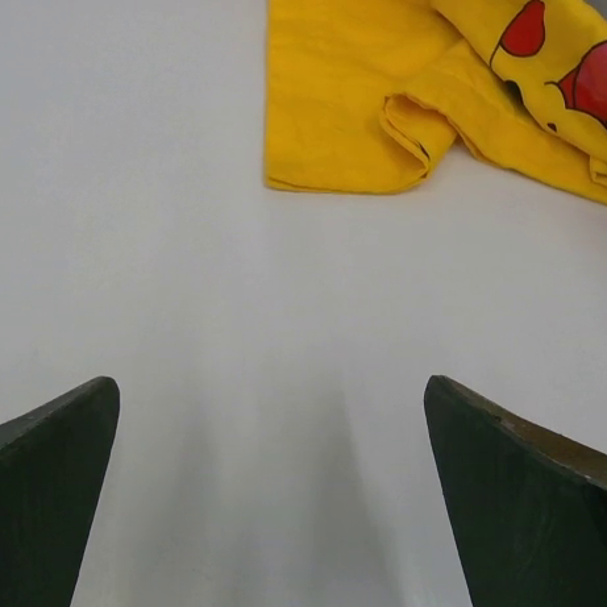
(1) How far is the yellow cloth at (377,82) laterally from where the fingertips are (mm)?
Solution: right 65 millimeters
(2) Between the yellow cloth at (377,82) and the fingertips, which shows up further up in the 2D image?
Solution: the yellow cloth at (377,82)
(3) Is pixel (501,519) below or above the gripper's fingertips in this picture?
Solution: below
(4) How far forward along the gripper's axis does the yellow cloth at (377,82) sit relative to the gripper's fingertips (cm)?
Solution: 25 centimeters
